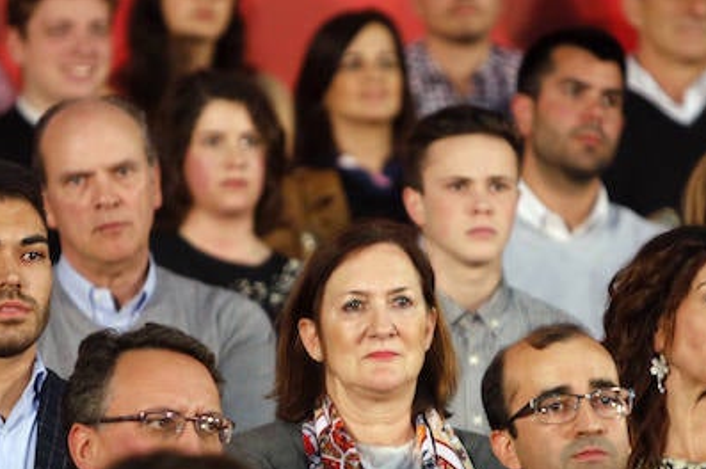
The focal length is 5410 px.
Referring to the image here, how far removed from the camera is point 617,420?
8274mm

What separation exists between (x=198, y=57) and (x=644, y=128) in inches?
40.1

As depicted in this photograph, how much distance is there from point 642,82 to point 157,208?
6.07 feet

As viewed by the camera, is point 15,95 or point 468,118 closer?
point 468,118

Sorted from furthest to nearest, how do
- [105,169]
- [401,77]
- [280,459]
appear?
[401,77] > [105,169] > [280,459]

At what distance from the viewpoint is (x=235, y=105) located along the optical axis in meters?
10.9

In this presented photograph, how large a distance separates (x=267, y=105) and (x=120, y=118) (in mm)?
875

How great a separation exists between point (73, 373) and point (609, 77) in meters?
3.09

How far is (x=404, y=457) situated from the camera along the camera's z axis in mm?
8652

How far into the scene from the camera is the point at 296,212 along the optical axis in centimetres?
1126

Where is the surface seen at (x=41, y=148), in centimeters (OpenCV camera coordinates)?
(-59, -16, 1024)

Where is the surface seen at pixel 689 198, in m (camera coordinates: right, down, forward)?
(0.65, -0.07, 10.48)

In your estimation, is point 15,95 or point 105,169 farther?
point 15,95

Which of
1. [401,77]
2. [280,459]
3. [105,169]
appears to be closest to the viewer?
[280,459]

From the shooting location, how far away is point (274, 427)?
28.4 ft

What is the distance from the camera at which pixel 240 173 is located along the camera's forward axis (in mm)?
10740

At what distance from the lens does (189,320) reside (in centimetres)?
1001

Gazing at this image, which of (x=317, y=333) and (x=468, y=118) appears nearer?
(x=317, y=333)

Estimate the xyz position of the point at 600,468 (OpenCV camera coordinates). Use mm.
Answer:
(373, 353, 8164)

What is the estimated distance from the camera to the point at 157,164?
10.4 meters

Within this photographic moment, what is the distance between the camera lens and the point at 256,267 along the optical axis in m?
10.7

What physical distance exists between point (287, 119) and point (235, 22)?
61 centimetres

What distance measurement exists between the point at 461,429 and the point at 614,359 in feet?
1.20
